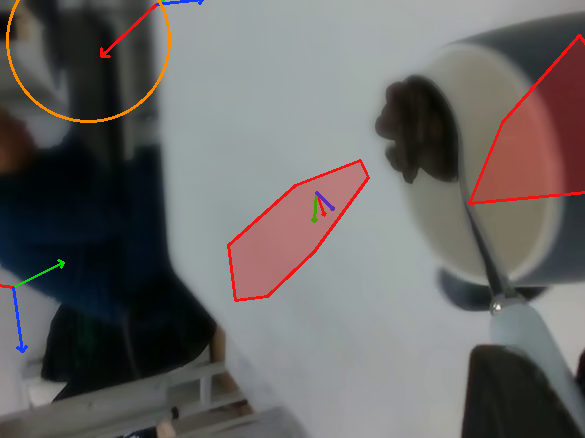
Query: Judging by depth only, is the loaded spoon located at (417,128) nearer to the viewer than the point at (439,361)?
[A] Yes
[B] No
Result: A
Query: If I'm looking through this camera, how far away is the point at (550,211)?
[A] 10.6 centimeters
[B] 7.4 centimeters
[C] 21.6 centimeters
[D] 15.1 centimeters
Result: C
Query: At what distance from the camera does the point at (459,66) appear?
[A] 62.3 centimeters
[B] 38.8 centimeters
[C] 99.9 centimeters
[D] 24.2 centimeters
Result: D
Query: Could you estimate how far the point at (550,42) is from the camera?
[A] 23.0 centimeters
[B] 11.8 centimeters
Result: A
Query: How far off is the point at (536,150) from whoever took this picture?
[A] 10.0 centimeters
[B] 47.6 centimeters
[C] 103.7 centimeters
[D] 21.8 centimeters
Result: D
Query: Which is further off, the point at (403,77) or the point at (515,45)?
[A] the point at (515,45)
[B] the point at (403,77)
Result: B
